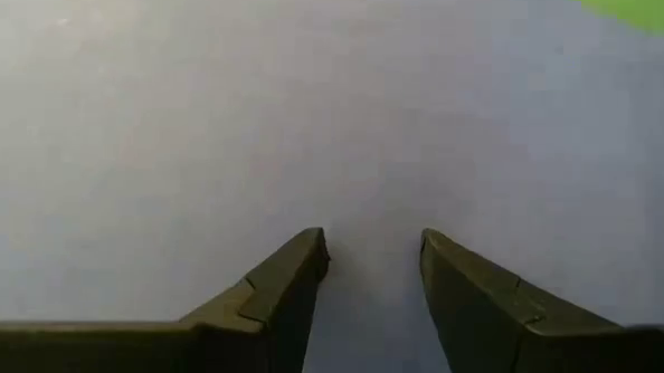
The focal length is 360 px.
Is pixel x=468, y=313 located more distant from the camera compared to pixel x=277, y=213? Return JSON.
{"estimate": false}
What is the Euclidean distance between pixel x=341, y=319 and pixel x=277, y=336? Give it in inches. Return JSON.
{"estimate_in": 1.7}
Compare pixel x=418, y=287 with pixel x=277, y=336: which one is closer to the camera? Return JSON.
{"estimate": "pixel x=277, y=336"}
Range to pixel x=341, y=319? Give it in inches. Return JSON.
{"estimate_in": 4.0}
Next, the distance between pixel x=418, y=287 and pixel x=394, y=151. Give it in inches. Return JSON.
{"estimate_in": 1.8}
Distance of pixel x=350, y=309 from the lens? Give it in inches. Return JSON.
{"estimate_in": 4.1}
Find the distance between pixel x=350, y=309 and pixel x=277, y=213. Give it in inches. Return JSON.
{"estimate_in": 1.4}
